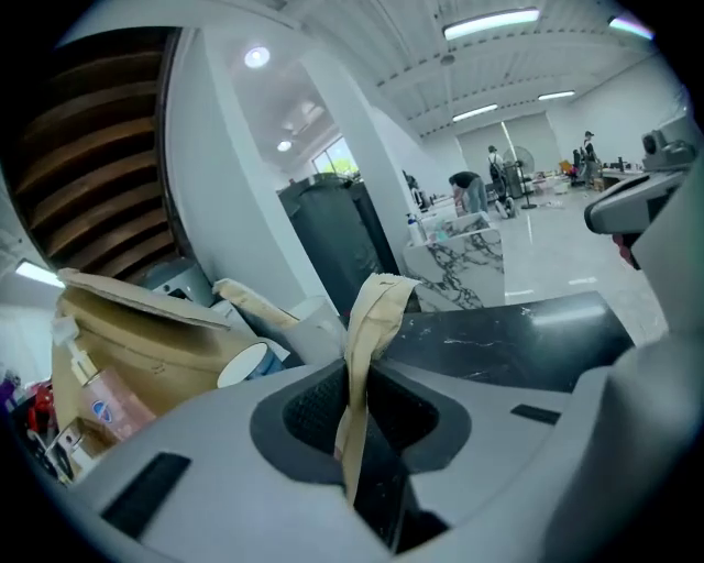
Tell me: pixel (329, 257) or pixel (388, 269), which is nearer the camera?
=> pixel (329, 257)
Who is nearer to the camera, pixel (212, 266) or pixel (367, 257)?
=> pixel (367, 257)
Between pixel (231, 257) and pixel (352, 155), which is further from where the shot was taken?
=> pixel (352, 155)
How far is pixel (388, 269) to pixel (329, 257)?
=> about 71 centimetres
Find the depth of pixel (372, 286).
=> about 11 centimetres
